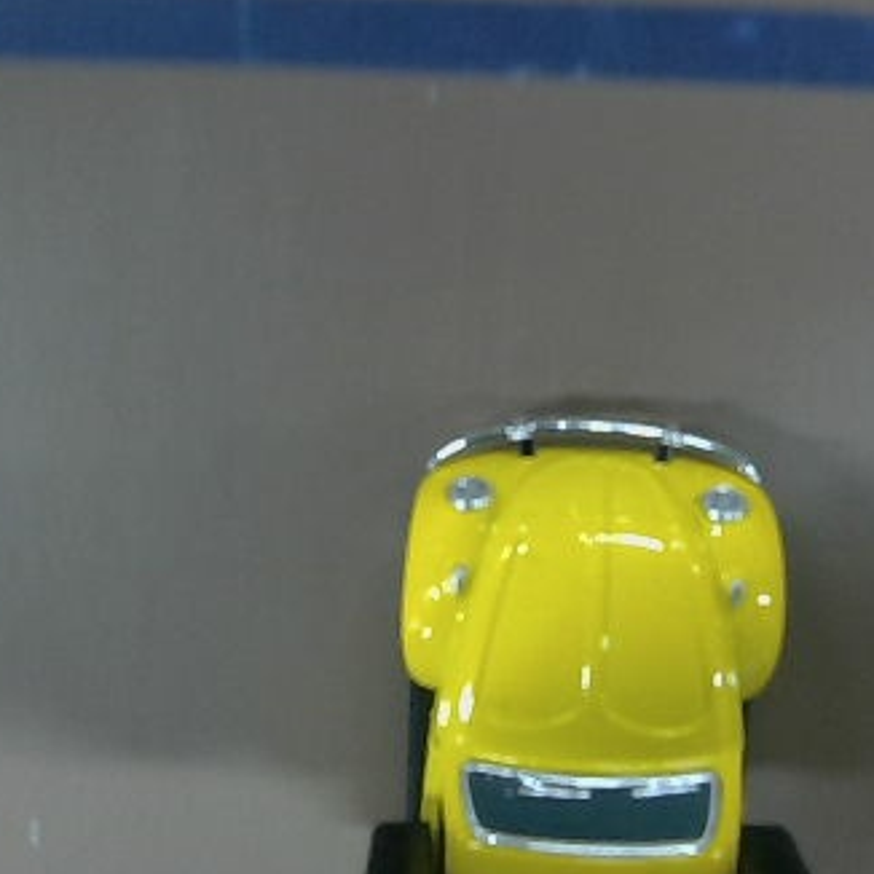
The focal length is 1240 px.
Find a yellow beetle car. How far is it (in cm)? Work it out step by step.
Pixel: (596, 558)
Opposite edges: (424, 756), (741, 756)
Size in pixels = 741 - 424 = 317 px
Real size ~ 3.6 cm
Distance from the camera = focal length * real size / size in pixels = 1240 * 3.6 / 317 = 14.1 cm
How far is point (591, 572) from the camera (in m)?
0.139
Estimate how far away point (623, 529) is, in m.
0.140
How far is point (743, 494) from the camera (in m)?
0.148
